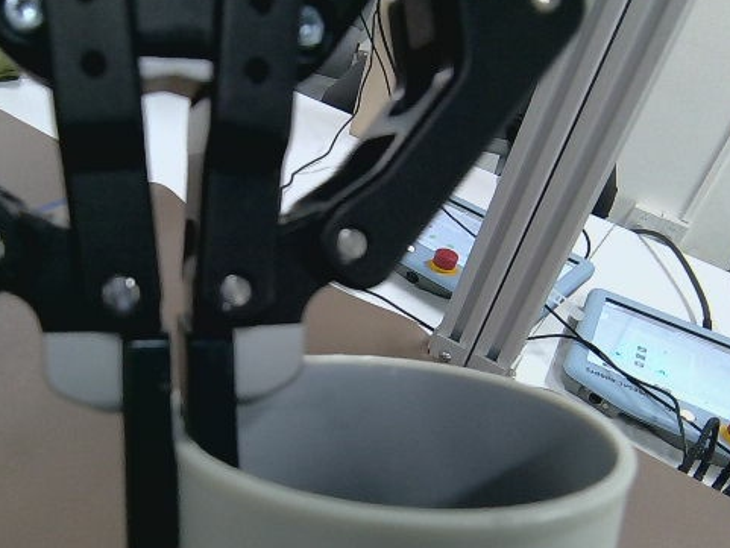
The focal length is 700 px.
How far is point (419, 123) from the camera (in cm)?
11.6
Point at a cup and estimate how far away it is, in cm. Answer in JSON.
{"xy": [404, 547], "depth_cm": 10.4}
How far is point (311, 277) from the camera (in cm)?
12.1
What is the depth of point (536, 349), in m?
0.798
